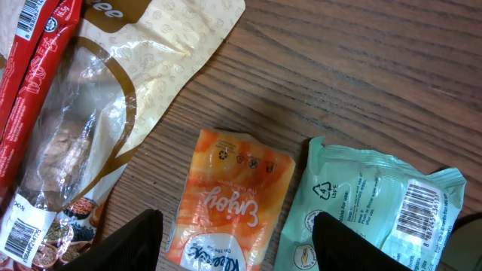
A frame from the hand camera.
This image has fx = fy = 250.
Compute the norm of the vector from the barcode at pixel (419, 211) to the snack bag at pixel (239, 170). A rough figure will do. 9 cm
